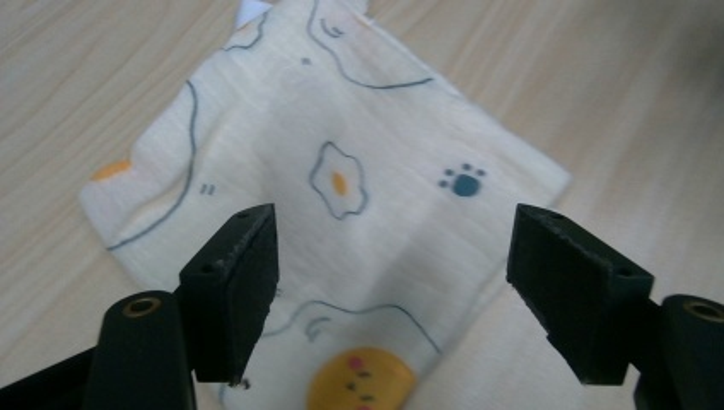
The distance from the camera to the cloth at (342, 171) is 163 mm.
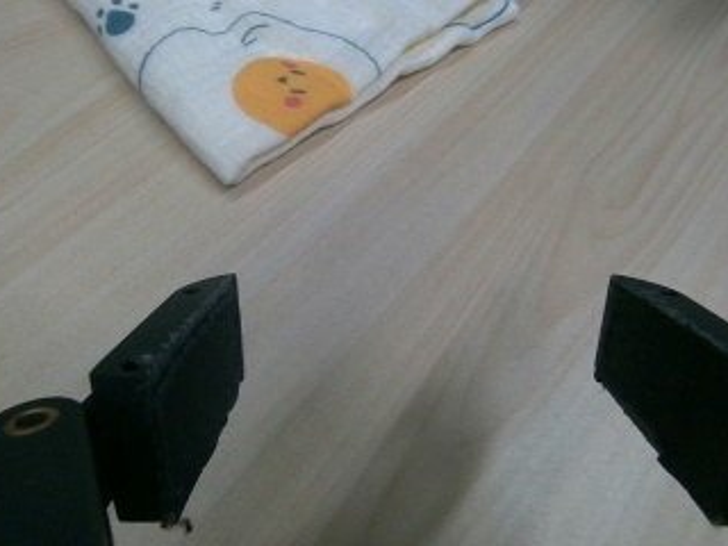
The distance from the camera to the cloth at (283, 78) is 161 mm.
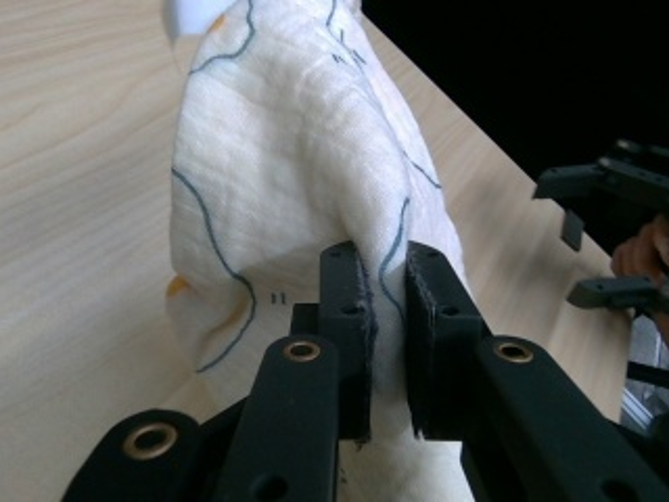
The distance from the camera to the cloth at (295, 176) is 101 mm.
